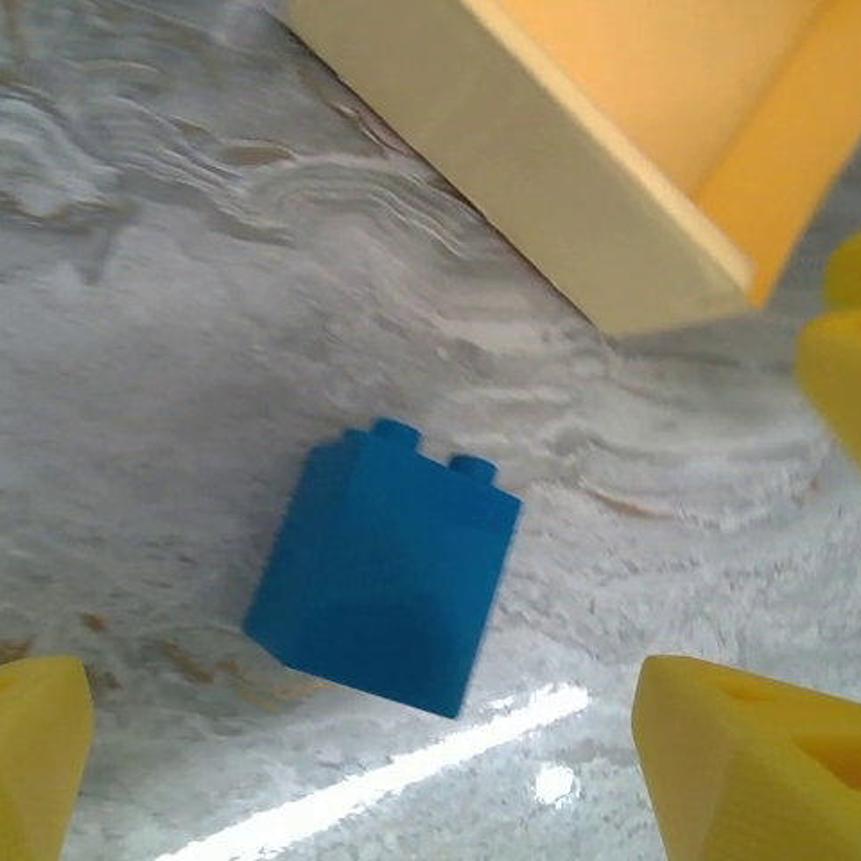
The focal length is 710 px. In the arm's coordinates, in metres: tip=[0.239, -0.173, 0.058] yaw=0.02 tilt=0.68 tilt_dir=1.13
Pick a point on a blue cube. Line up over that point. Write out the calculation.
Blue cube: pixel (384, 569)
Going straight down, the gripper lands at: (328, 676)
Gap right in the picture ≈ 0.009 m
Gap up in the picture ≈ 0.016 m
Picture right, in the arm's axes = (cos(yaw), sin(yaw)) = (cos(0.02), sin(0.02)) = (1.000, 0.020)
Picture up, in the arm's axes = (-sin(yaw), cos(yaw)) = (-0.020, 1.000)
Move = gap right · picture right + gap up · picture up = 0.009 · (1.000, 0.020) + 0.016 · (-0.020, 1.000) = (0.009, 0.016) m
New position = tip + move = (0.239, -0.173) + (0.009, 0.016) = (0.248, -0.157) m
Distance to move = √(0.009² + 0.016²) = 0.018 m
Lined up to begin with (within 0.02 m)? 0.018 < 0.02, so yes
